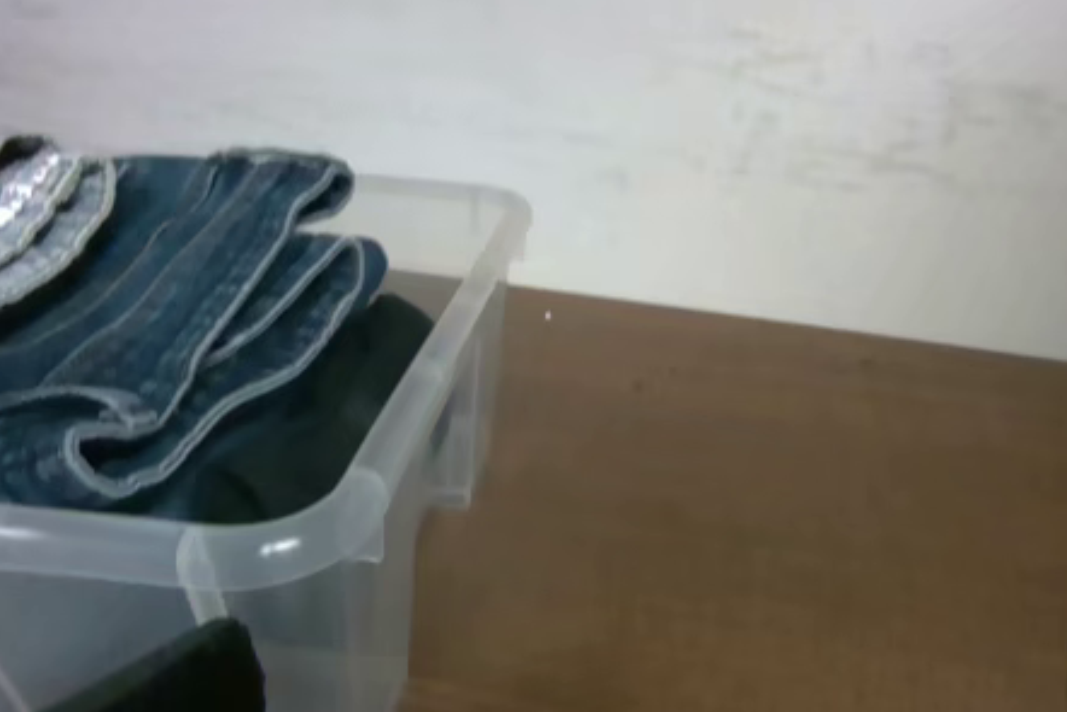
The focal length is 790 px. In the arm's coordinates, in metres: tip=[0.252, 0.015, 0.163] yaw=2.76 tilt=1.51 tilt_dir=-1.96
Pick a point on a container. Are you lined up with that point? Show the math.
Container: at (25, 597)
Spot straight below the gripper: below the image
Gap right in the image ≈ -0.137 m
Gap up in the image ≈ 0.068 m
Image right, in the arm's axes = (cos(yaw), sin(yaw)) = (cos(2.76), sin(2.76)) = (-0.928, 0.372)
Image up, in the arm's axes = (-sin(yaw), cos(yaw)) = (-0.372, -0.928)
Move = gap right × image right + gap up × image up = -0.137 × (-0.928, 0.372) + 0.068 × (-0.372, -0.928) = (0.102, -0.114) m
Target = tip + move = (0.252, 0.015) + (0.102, -0.114) = (0.354, -0.099) m
Distance to move = √(0.102² + (-0.114)²) = 0.153 m
Lined up (within 0.02 m)? 0.153 ≥ 0.02, so no
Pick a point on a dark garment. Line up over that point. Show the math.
Dark garment: at (271, 459)
Spot straight below the gripper: below the image
Gap right in the image ≈ -0.110 m
Gap up in the image ≈ 0.141 m
Image right, in the arm's axes = (cos(yaw), sin(yaw)) = (cos(2.76), sin(2.76)) = (-0.928, 0.372)
Image up, in the arm's axes = (-sin(yaw), cos(yaw)) = (-0.372, -0.928)
Move = gap right × image right + gap up × image up = -0.110 × (-0.928, 0.372) + 0.141 × (-0.372, -0.928) = (0.050, -0.172) m
Target = tip + move = (0.252, 0.015) + (0.050, -0.172) = (0.302, -0.157) m
Distance to move = √(0.050² + (-0.172)²) = 0.179 m
Lined up before the move (within 0.02 m)? 0.179 ≥ 0.02, so no
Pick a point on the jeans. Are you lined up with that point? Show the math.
Jeans: at (201, 302)
Spot straight below the gripper: below the image
Gap right in the image ≈ -0.151 m
Gap up in the image ≈ 0.189 m
Image right, in the arm's axes = (cos(yaw), sin(yaw)) = (cos(2.76), sin(2.76)) = (-0.928, 0.372)
Image up, in the arm's axes = (-sin(yaw), cos(yaw)) = (-0.372, -0.928)
Move = gap right × image right + gap up × image up = -0.151 × (-0.928, 0.372) + 0.189 × (-0.372, -0.928) = (0.070, -0.232) m
Target = tip + move = (0.252, 0.015) + (0.070, -0.232) = (0.322, -0.217) m
Distance to move = √(0.070² + (-0.232)²) = 0.242 m
Lined up (within 0.02 m)? 0.242 ≥ 0.02, so no
